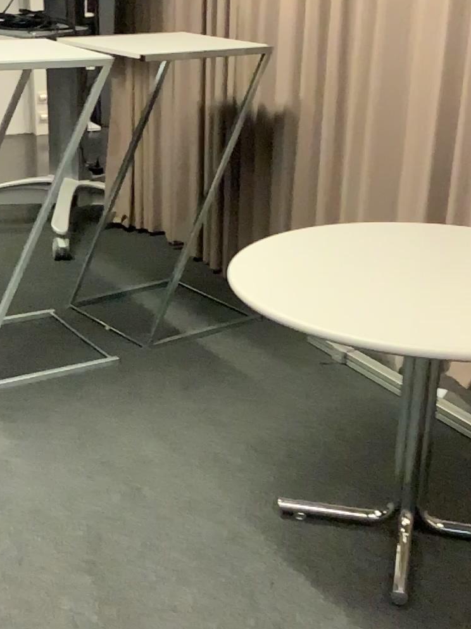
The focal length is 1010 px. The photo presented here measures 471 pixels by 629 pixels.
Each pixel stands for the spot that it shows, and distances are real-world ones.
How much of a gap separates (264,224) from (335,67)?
79 centimetres

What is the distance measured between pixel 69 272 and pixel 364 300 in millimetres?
2408

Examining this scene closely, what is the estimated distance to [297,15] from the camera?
12.9ft

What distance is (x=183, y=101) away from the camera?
16.1ft

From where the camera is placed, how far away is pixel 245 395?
3480 mm

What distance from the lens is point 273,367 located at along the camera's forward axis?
3.70 metres

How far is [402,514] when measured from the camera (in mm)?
2622

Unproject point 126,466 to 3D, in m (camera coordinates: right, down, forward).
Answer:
(-0.32, 0.45, 3.01)

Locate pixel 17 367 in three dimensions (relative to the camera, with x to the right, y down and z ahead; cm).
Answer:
(-79, 19, 365)

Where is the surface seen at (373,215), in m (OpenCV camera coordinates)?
(0.49, -0.36, 3.66)

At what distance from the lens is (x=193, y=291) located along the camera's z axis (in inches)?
174

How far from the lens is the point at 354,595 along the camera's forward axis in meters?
2.45

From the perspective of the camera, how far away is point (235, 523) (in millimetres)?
2733

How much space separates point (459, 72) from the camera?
322 centimetres
